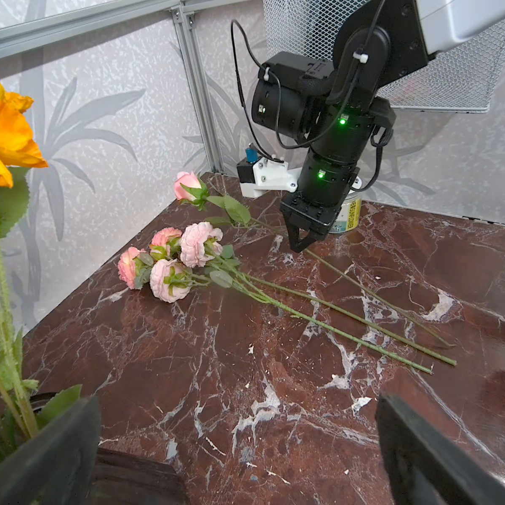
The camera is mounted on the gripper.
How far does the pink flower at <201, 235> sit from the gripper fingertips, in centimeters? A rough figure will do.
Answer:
39 centimetres.
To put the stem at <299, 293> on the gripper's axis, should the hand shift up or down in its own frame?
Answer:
Down.
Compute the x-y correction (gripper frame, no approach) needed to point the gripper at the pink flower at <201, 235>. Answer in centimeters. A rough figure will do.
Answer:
Left: 6 centimetres; down: 10 centimetres.
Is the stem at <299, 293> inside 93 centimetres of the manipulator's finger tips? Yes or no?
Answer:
Yes.
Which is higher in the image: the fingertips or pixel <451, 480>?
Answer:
The fingertips.
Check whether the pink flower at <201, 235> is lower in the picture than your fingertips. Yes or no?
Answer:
No.
